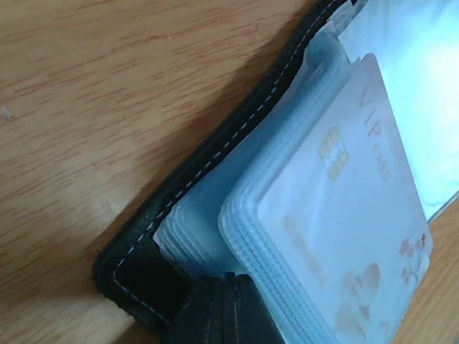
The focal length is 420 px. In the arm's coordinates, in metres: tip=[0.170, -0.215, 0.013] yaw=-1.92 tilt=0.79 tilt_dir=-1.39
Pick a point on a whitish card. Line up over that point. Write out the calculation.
Whitish card: at (342, 217)
Spot straight below the gripper: (205, 289)
Error right in the picture: about 0.029 m
Error up in the picture: about 0.017 m
Picture right, in the arm's axes = (cos(yaw), sin(yaw)) = (cos(-1.92), sin(-1.92)) = (-0.342, -0.940)
Picture up, in the arm's axes = (-sin(yaw), cos(yaw)) = (0.940, -0.342)
Move = error right * picture right + error up * picture up = 0.029 * (-0.342, -0.940) + 0.017 * (0.940, -0.342) = (0.006, -0.033) m
New position = tip + move = (0.170, -0.215) + (0.006, -0.033) = (0.176, -0.248) m
Distance to move = sqrt(0.006^2 + (-0.033)^2) = 0.034 m
Lined up before the move (within 0.02 m)? 0.034 >= 0.02, so no
